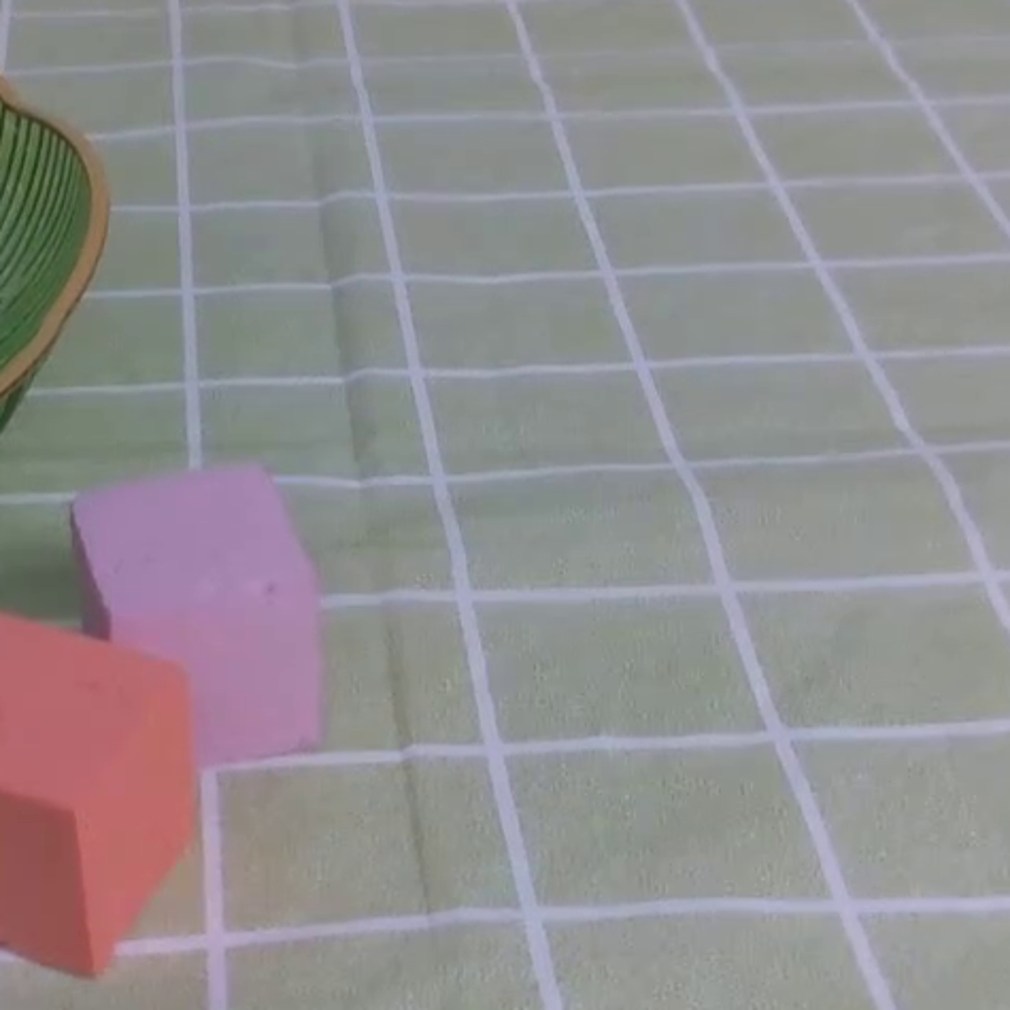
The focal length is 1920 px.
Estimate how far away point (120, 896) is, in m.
0.281
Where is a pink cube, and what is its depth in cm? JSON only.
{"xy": [203, 579], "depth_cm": 29.4}
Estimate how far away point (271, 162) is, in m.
0.475
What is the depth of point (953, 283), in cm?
42.4
